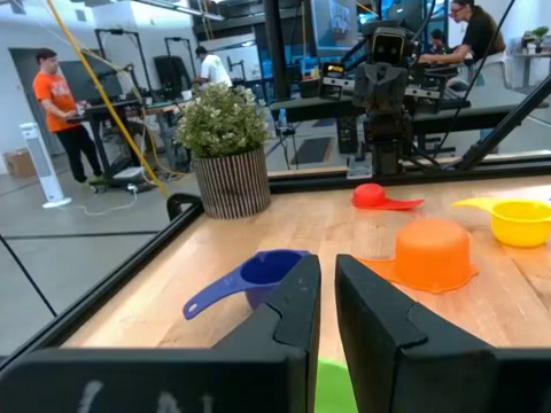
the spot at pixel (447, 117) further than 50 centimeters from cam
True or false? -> true
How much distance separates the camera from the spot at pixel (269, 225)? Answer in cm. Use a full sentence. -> The z-distance from the camera to the spot at pixel (269, 225) is 63 centimeters.
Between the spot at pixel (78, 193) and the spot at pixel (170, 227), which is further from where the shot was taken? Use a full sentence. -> From the camera's viewpoint, the farther of the spot at pixel (170, 227) and the spot at pixel (78, 193) is the spot at pixel (78, 193).
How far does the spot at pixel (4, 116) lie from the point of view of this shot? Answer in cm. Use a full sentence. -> The estimated depth of the spot at pixel (4, 116) from the camera is 530 centimeters.
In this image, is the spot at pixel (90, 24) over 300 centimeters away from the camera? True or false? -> true
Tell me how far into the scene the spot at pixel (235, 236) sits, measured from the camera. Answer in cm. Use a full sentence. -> The spot at pixel (235, 236) is at a depth of 61 centimeters.
